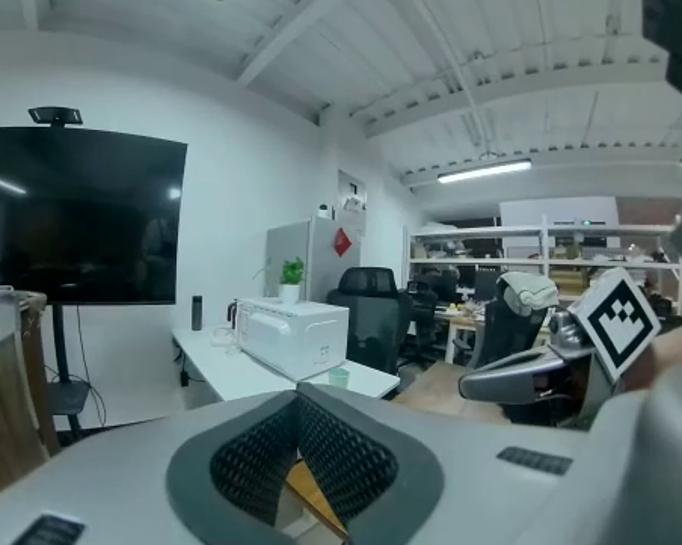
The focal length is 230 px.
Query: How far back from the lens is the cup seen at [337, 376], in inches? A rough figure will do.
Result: 26 inches
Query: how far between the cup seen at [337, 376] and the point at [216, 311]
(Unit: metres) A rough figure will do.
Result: 1.12 metres
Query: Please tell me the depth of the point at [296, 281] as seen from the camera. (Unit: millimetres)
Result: 946 millimetres
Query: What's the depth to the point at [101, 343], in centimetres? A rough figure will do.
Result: 81 centimetres
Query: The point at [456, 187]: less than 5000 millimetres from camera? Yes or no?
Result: yes
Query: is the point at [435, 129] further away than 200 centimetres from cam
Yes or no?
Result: yes
